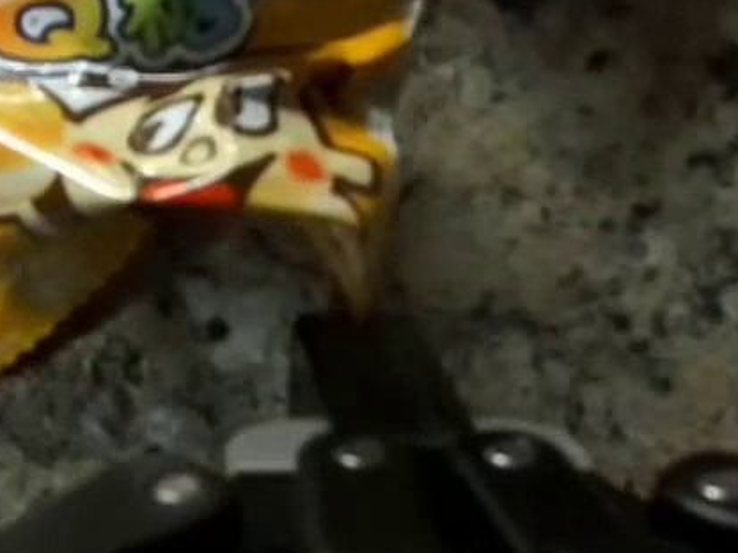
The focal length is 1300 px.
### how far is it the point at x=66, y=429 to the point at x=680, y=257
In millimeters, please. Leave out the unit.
97

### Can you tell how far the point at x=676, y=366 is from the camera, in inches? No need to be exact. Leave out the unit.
8

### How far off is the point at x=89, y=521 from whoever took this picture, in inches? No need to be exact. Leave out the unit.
5

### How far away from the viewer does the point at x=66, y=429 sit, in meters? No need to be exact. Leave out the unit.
0.19

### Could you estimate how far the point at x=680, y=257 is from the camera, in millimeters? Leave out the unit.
209

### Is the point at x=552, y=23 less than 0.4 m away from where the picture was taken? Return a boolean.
True

